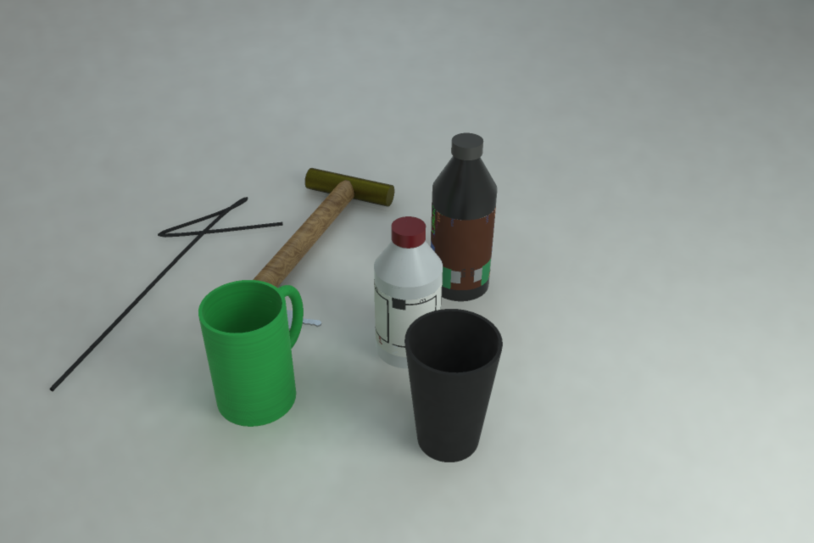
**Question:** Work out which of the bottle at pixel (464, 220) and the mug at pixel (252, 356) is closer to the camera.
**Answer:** The mug.

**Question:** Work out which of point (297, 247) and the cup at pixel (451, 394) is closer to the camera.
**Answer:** The cup at pixel (451, 394).

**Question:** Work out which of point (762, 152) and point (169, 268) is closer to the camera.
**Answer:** Point (169, 268).

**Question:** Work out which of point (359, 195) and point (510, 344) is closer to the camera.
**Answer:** Point (510, 344).

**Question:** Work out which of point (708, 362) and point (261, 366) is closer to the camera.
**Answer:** Point (261, 366).

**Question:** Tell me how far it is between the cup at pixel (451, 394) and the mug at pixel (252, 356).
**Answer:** 166 millimetres.

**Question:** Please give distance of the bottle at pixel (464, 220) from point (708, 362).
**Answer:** 269 millimetres.

